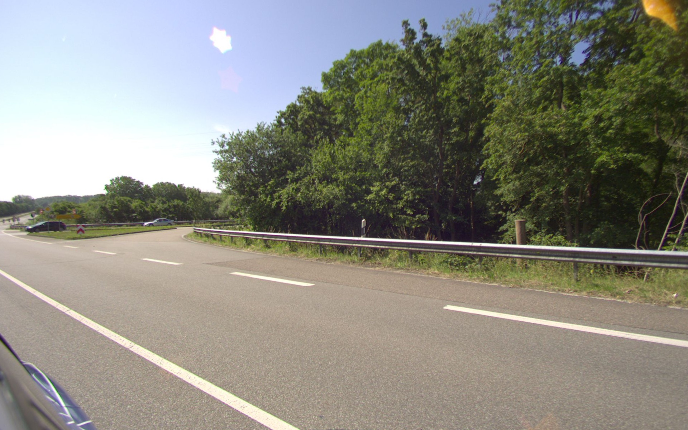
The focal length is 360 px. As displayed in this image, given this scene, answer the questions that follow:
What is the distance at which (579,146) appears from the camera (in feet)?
54.9

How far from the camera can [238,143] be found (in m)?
27.7

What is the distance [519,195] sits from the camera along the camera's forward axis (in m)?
17.9

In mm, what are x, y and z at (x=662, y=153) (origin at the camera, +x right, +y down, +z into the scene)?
(15408, -2812, 17026)

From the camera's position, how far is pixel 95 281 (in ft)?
28.2

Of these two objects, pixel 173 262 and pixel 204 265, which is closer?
pixel 204 265

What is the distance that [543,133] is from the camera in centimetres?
1491

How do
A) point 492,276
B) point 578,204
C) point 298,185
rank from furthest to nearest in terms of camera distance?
point 298,185 > point 578,204 > point 492,276

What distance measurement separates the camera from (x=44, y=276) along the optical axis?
31.0 feet

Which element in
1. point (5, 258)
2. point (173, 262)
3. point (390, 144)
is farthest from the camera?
point (390, 144)

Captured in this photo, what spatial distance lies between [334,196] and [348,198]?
1.68m

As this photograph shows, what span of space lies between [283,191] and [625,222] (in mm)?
20551

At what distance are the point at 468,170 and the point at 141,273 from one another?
23428mm

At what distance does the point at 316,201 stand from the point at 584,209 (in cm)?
1546

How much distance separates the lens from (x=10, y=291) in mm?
7441

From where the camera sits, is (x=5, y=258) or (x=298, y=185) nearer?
(x=5, y=258)

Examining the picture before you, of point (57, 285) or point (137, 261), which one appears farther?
point (137, 261)

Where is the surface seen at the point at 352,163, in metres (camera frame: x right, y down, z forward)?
(1.05, -3.72, 27.43)

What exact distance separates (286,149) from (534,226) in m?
18.1

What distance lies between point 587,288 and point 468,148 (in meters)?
19.7

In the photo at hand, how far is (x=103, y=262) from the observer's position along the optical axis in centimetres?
1289

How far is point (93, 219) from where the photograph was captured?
233 ft

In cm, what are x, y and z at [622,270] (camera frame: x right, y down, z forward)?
(709, 137, 892)
